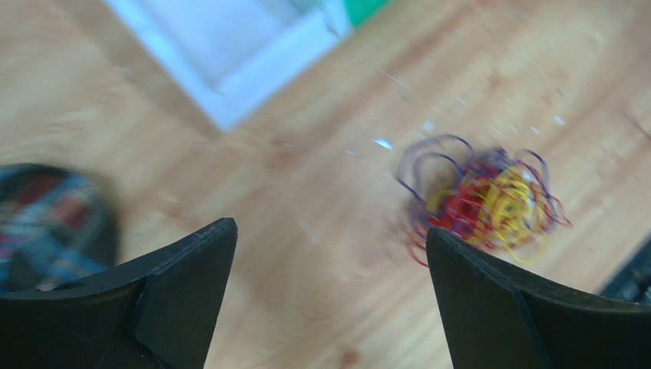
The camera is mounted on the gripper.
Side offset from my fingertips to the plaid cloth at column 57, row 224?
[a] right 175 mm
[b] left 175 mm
b
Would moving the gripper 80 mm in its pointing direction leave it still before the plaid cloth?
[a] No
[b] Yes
a
